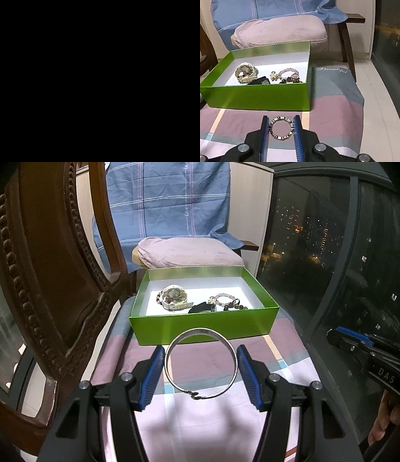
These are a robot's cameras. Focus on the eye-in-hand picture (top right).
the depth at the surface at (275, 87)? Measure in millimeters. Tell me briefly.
The surface at (275, 87) appears at a camera distance of 265 mm.
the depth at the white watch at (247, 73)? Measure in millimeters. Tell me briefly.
The white watch at (247, 73) appears at a camera distance of 432 mm.
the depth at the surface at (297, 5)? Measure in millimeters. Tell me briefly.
The surface at (297, 5) appears at a camera distance of 958 mm.
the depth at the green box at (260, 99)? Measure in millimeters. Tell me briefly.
The green box at (260, 99) appears at a camera distance of 290 mm.
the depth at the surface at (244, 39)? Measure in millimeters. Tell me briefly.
The surface at (244, 39) appears at a camera distance of 511 mm.
